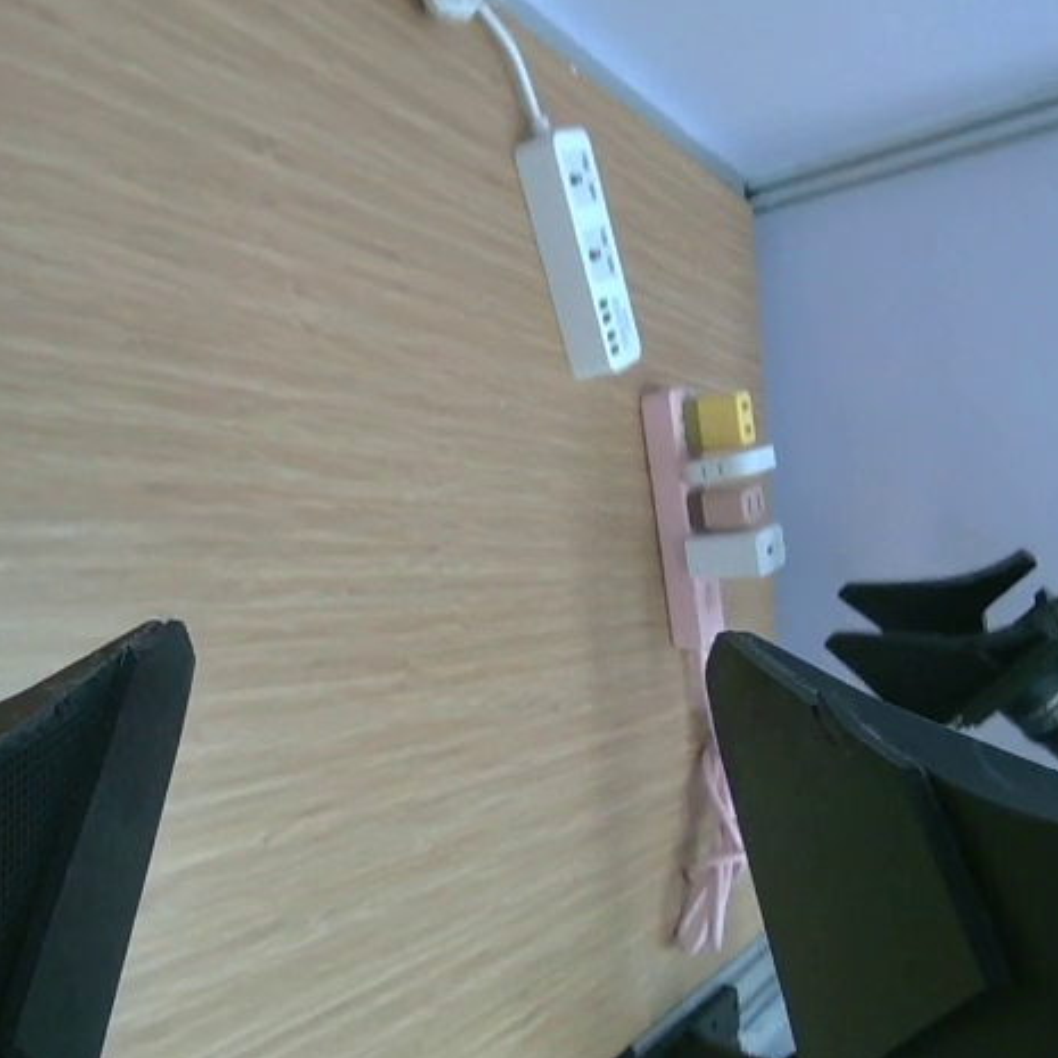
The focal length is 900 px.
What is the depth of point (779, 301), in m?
0.92
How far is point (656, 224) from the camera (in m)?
0.73
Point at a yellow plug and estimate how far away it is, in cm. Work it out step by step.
Location: (720, 422)
Edges: (685, 427), (754, 417)
Size in pixels = sqrt((754 - 685)**2 + (427 - 417)**2) = 70 px
Physical size ~ 5.1 cm
Distance = focal length * physical size / size in pixels = 900 * 5.1 / 70 = 65.6 cm
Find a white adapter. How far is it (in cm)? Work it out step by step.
Location: (572, 233)
Edges: (549, 133), (609, 374)
Size in pixels = sqrt((609 - 549)**2 + (374 - 133)**2) = 248 px
Physical size ~ 15.6 cm
Distance = focal length * physical size / size in pixels = 900 * 15.6 / 248 = 56.6 cm
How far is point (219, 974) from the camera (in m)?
0.37
